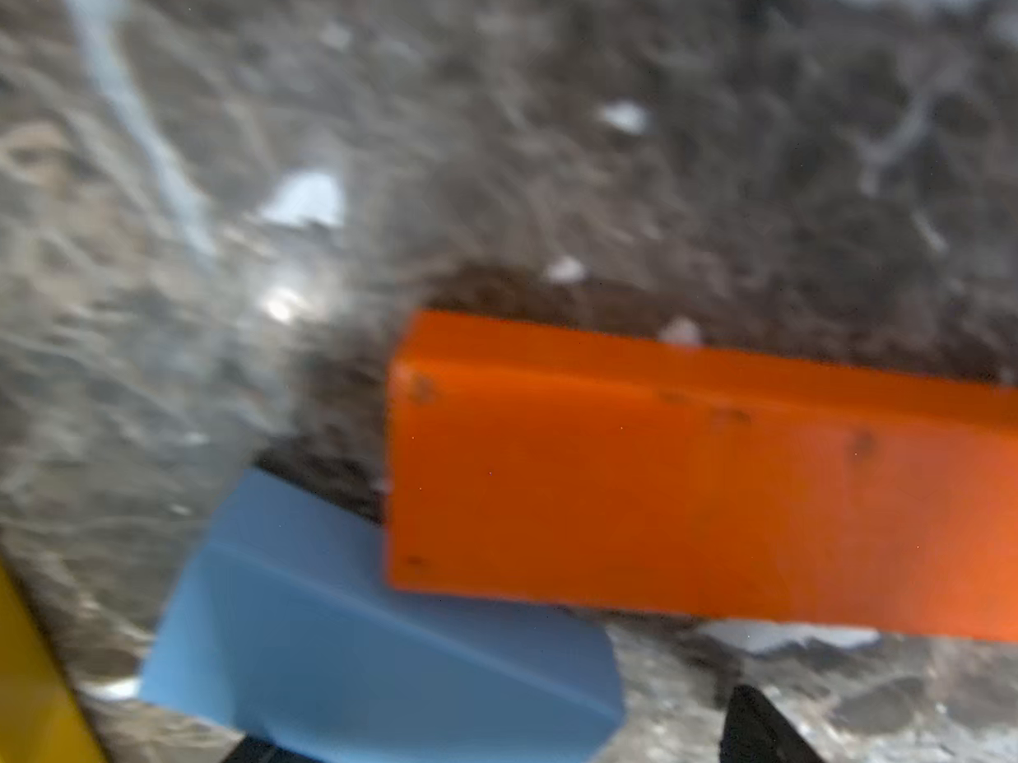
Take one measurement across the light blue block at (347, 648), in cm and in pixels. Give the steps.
Physical size ≈ 5.6 cm
Endpoints: (182, 576), (592, 756)
Apparent size = √((592 - 182)² + (756 - 576)²) = 448 px
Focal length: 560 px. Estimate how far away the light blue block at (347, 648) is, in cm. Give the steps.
Depth = focal length · physical size / apparent size = 560 · 5.6 / 448 = 7.0 cm
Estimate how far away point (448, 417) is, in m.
0.054
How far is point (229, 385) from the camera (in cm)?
6.7
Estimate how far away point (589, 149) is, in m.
0.057
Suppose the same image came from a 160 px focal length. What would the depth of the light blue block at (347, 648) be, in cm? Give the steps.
Depth = focal length · physical size / apparent size = 160 · 5.6 / 448 = 2.0 cm
